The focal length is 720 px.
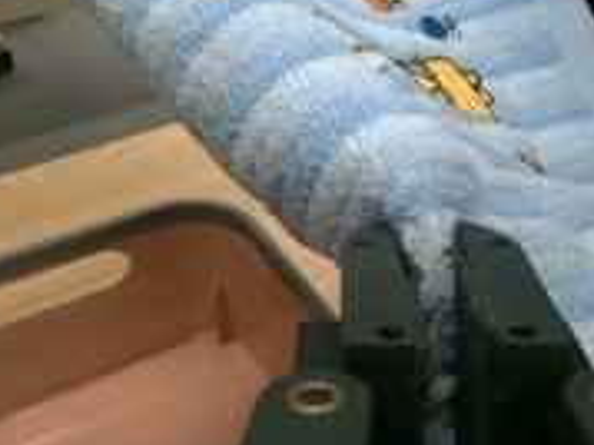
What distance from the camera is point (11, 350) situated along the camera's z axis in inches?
13.55

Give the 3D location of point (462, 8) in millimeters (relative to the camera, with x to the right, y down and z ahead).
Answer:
(43, -55, 185)

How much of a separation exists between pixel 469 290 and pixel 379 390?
2.0 cm

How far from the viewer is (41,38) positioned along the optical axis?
6.665ft

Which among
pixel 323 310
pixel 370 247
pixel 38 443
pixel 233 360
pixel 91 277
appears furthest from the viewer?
pixel 91 277

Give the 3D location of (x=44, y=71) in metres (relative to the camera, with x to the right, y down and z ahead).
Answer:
(-0.635, -0.382, 1.887)

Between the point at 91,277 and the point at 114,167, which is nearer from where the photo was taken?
the point at 91,277

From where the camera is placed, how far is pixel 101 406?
14.28 inches

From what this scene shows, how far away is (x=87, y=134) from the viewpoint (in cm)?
165.7

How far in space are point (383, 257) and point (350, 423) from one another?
35 mm

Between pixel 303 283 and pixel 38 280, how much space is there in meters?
0.211

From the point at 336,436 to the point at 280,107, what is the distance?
73mm

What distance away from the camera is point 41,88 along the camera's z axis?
1.817 metres

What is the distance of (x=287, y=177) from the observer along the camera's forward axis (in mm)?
127

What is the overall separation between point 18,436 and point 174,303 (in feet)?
0.314

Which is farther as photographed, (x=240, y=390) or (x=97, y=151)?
(x=97, y=151)

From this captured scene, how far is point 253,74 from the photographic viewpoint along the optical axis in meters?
0.130

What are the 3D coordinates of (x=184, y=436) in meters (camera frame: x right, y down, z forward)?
(-0.053, 0.103, 0.347)

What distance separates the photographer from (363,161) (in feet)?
0.376

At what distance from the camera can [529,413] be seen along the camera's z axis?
0.253 feet

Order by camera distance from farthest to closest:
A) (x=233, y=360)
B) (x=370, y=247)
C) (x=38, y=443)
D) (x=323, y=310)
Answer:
(x=233, y=360) > (x=38, y=443) > (x=323, y=310) > (x=370, y=247)
